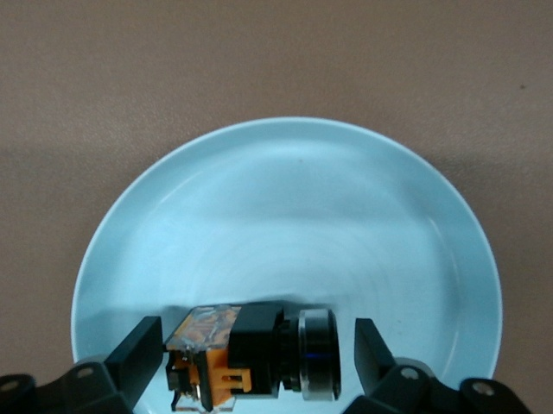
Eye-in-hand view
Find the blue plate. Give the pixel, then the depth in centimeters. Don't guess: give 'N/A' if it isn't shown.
(285,198), 14.8 centimetres
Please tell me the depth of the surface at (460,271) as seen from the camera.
15.3 centimetres
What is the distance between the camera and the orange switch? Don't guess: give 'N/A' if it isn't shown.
12.6 centimetres
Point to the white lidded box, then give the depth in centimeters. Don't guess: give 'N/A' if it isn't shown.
N/A
